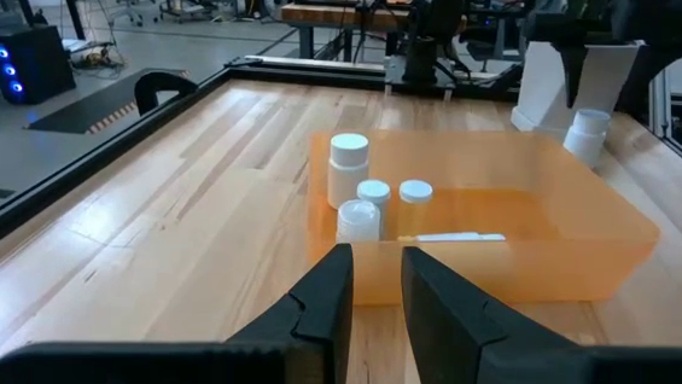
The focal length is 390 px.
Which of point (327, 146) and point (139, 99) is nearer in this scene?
point (327, 146)

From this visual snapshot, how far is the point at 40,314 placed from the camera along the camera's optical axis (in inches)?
10.98

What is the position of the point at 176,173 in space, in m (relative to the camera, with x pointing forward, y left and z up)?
(0.459, 0.192, 0.022)

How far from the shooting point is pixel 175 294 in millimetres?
300

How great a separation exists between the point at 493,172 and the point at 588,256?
0.594 feet

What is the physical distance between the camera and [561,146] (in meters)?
0.385

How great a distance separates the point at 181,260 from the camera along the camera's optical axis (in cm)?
33.3

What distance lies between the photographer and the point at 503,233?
14.71 inches

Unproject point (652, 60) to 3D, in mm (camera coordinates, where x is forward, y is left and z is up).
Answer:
(401, -324, 136)

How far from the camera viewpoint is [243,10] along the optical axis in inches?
180.67

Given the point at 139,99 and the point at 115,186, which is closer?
the point at 115,186

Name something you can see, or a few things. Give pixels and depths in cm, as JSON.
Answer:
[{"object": "white pot", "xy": [549, 87], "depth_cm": 52.1}]

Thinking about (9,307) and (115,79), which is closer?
(9,307)

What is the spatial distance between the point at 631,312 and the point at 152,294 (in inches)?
14.53

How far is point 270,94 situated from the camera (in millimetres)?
713

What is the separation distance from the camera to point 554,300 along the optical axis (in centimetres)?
30.0

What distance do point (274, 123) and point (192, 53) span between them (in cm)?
358.1

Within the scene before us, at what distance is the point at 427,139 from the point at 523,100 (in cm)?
24.8
